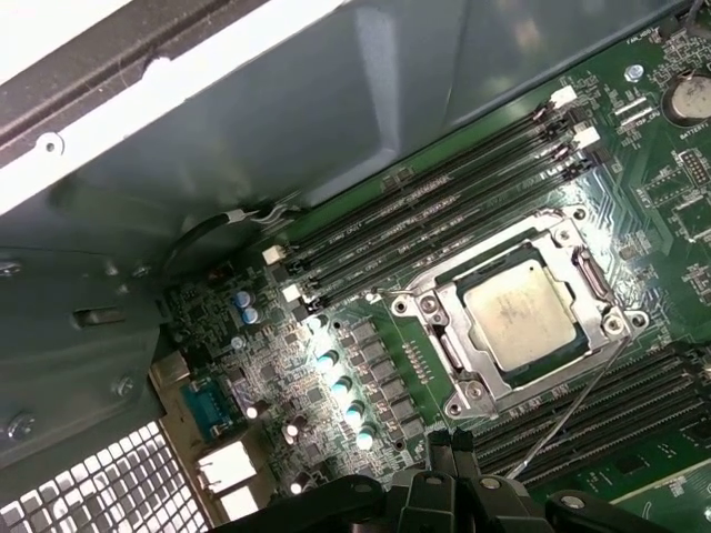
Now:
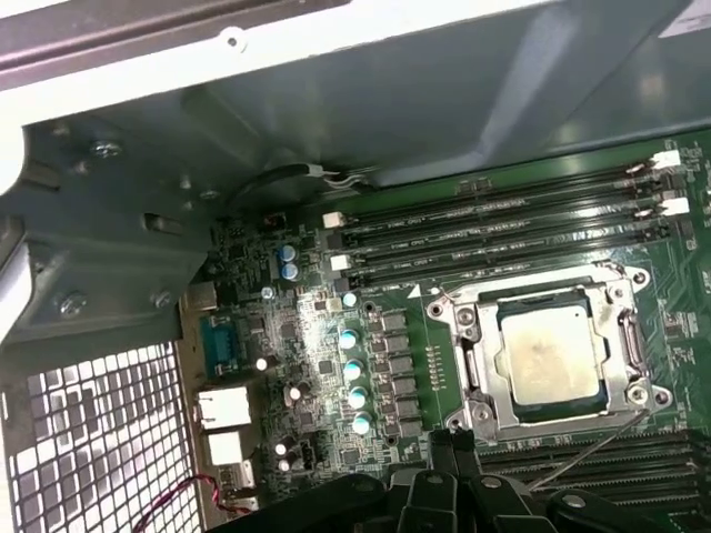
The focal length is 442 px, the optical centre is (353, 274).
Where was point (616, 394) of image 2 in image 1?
[593, 332]
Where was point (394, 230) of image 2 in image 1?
[337, 244]
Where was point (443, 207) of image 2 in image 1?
[374, 207]
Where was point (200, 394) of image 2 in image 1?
[200, 462]
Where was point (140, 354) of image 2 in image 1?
[123, 445]
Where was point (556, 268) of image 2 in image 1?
[498, 230]
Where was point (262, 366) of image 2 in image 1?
[253, 414]
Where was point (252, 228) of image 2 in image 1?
[204, 285]
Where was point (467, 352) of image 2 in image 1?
[441, 338]
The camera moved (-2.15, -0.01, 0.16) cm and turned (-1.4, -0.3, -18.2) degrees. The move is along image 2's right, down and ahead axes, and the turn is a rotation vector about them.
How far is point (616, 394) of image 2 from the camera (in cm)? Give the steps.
Same point in image 1: (593, 332)
Lens distortion: small
Without the rotation = (593, 332) rotated by (1.4, 0.3, 18.2) degrees = (566, 394)
Parallax in x = 566 − 616 = -50 px
Pixels from centre = 566 − 353 = 213 px
Depth = (focal length × move right − pixels from centre × move ahead) / parallax = (442 × (-2.15) − 213 × 0.16) / (-50) = (-950.3 − 34.08) / (-50) = -984.38 / (-50) = 19.7 cm
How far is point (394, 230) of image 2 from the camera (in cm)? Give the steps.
Same point in image 1: (337, 244)
Lens distortion: small
Without the rotation = (337, 244) rotated by (1.4, 0.3, 18.2) degrees = (351, 230)
Parallax in x = 351 − 394 = -43 px
Pixels from centre = 351 − 353 = -2 px
Depth = (focal length × move right − pixels from centre × move ahead) / parallax = (442 × (-2.15) − (-2) × 0.16) / (-43) = (-950.3 − (-0.32)) / (-43) = -949.98 / (-43) = 22.1 cm
